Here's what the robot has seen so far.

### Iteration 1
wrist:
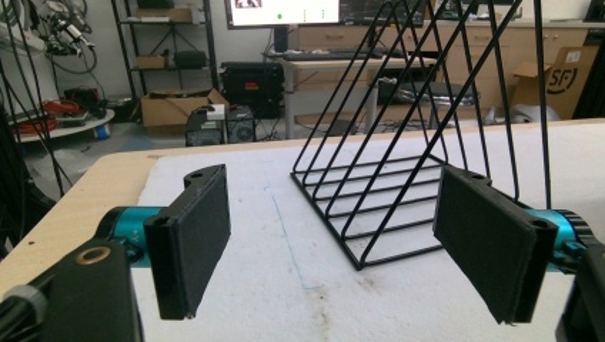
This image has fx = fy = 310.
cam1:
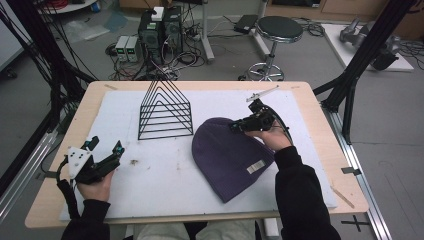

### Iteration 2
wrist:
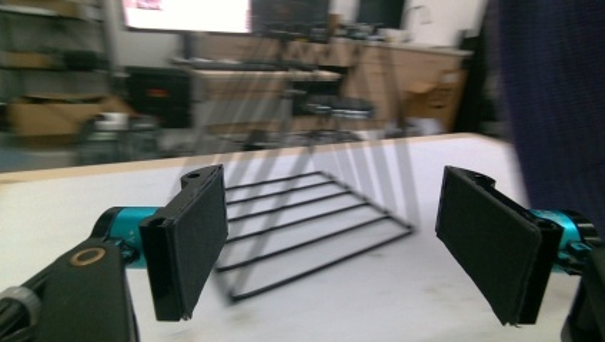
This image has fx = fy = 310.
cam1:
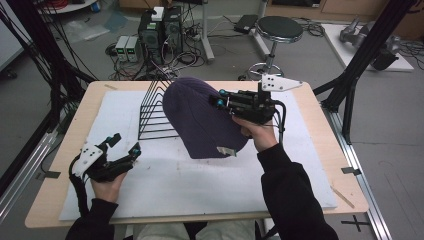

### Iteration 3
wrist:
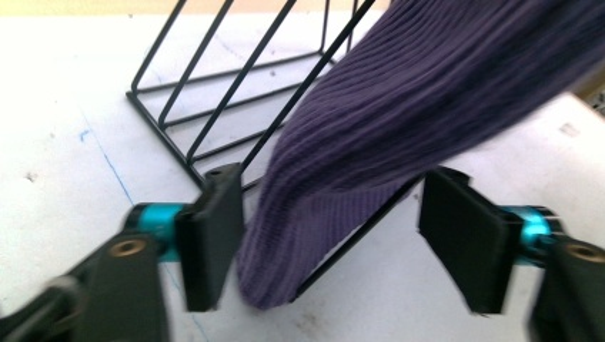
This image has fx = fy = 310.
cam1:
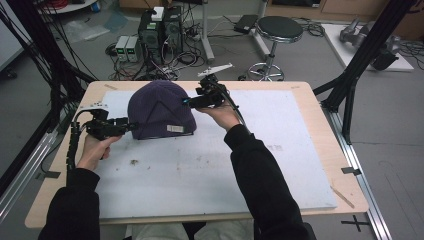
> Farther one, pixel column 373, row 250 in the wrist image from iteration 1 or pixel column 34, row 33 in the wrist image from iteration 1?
pixel column 34, row 33 in the wrist image from iteration 1
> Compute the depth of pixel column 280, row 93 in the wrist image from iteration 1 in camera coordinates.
2.82 metres
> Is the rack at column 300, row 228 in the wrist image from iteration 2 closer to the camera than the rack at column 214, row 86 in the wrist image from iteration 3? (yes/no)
no
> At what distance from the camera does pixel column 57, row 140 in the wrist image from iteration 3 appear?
0.17 metres
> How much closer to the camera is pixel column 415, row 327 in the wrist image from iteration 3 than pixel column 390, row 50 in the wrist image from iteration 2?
2.90 metres
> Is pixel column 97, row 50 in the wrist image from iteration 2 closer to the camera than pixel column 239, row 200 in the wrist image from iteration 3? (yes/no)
no
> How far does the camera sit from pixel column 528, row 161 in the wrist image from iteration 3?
0.33 metres
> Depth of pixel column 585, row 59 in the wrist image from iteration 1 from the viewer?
2.52 metres
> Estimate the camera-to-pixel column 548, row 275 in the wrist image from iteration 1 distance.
0.21 metres
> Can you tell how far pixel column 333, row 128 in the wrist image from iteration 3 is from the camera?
0.09 metres
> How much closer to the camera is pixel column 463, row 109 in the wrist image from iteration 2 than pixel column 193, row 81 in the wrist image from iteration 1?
1.52 metres
